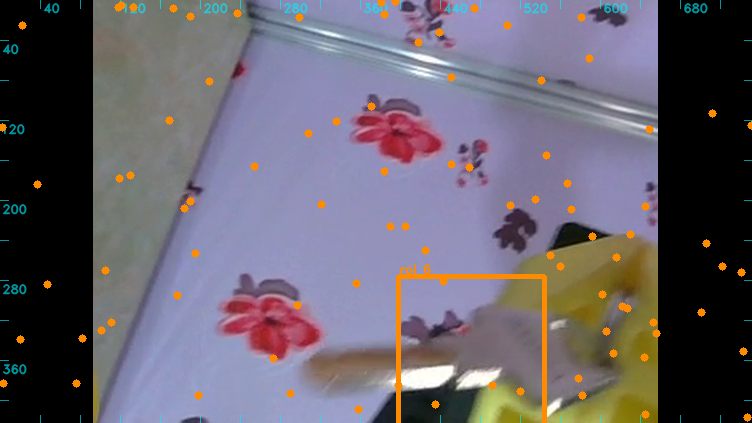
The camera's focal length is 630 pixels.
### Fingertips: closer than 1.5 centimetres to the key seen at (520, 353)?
No.

